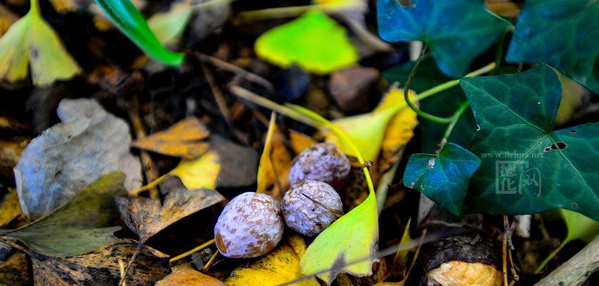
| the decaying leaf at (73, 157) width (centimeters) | 4.7 |
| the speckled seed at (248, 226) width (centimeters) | 2.1 |
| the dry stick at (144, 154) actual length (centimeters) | 3.9 |
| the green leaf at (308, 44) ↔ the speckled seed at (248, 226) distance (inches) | 4.3 |
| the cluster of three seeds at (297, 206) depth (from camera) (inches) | 8.4 |
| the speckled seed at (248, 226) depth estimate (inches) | 8.2 |
